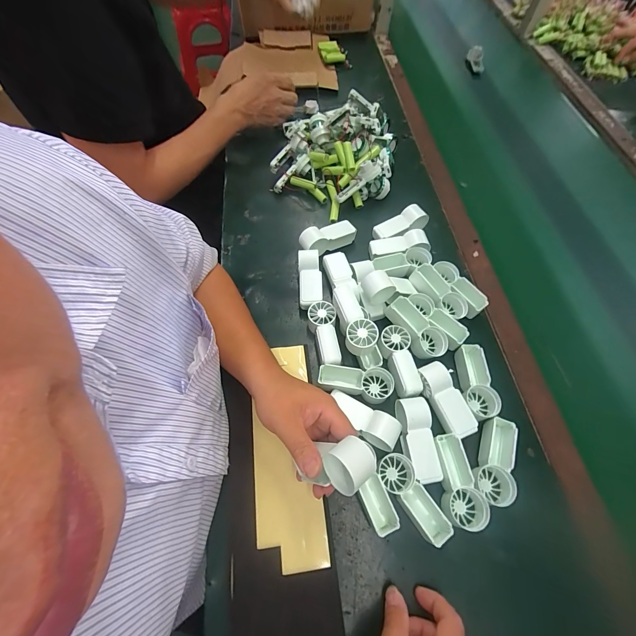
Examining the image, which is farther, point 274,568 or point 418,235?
point 418,235

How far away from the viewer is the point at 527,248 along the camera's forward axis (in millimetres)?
642

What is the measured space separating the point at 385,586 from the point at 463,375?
9.96 inches

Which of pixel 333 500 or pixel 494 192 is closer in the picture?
pixel 333 500

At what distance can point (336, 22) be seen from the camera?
2.725 ft

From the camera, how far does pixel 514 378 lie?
17.04 inches

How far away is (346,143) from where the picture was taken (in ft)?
1.826

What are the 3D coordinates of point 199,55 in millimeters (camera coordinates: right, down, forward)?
(-754, -1665, 1999)

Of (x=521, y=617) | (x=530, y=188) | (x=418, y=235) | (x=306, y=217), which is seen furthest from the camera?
(x=530, y=188)

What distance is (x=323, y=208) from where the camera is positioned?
1.895 feet

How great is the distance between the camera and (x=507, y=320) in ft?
1.534

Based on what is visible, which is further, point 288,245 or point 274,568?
point 288,245

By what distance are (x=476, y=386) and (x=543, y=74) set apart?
1.021 metres

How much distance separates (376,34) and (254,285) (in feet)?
2.876

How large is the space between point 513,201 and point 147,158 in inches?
30.26

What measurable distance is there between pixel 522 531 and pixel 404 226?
1.410ft

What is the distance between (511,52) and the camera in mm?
993

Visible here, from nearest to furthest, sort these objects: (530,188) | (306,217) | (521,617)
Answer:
1. (521,617)
2. (306,217)
3. (530,188)

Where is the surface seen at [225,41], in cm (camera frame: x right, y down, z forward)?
(-55.3, -165.8, 188.8)

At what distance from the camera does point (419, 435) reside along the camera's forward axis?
14.34 inches

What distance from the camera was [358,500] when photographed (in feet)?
1.170

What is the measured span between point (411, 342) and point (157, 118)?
0.512 metres

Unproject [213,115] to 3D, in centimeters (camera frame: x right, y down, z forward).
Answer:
(-18.6, -36.0, 56.1)
